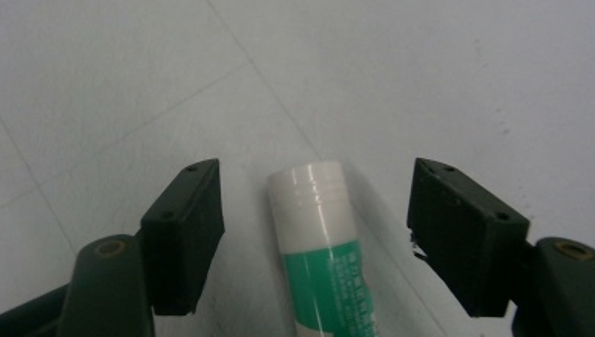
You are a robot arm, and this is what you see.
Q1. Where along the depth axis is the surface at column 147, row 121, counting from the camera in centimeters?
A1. 12.6

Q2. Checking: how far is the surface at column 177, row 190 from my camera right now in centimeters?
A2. 7.7

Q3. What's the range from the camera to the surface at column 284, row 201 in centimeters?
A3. 10.5

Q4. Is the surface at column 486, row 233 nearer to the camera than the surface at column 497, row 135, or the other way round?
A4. surface at column 486, row 233

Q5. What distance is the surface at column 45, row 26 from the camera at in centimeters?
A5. 12.9

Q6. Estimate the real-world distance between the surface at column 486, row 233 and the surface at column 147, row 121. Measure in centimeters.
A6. 11.6

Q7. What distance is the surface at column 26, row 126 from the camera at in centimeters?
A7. 12.2

